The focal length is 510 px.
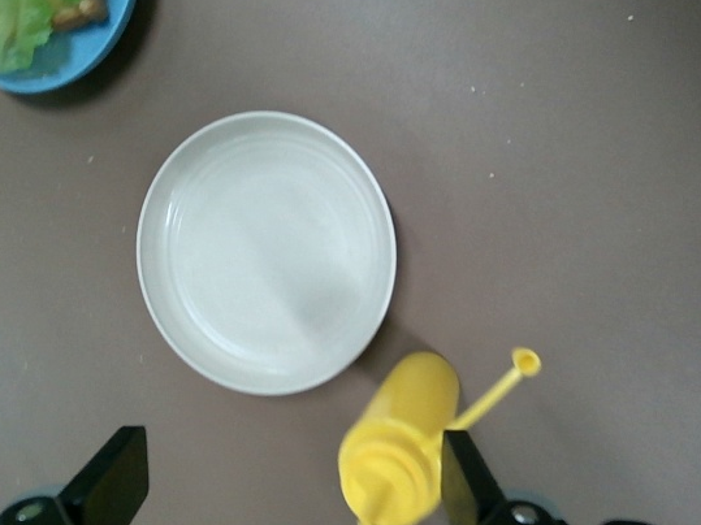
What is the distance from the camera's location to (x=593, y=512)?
1.095 ft

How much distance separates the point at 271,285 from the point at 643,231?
0.249m

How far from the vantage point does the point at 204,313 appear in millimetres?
385

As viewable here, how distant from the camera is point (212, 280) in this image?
383 mm

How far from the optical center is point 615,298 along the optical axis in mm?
323

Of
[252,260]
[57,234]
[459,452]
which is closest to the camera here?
[459,452]

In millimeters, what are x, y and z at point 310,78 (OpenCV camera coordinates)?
(-29, -133, 360)

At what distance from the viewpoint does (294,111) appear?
36.5 cm

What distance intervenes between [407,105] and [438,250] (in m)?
0.101

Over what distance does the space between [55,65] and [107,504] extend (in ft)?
1.296

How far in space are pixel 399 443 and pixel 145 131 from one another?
1.040ft

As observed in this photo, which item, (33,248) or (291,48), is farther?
(33,248)

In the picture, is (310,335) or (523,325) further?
(310,335)

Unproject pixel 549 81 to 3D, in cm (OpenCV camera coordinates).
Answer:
(12.7, -11.6, 32.4)

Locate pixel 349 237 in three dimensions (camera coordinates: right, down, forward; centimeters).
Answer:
(-0.1, -1.8, 35.4)

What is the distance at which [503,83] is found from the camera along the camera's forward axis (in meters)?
0.330

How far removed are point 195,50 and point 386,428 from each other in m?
0.315

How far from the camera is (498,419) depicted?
34.4cm

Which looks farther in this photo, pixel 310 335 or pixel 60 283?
pixel 60 283

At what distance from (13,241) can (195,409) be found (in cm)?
22.6

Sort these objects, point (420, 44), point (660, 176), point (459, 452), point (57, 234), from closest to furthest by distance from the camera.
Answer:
point (459, 452), point (660, 176), point (420, 44), point (57, 234)

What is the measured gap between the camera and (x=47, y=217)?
424mm

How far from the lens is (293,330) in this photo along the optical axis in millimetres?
368
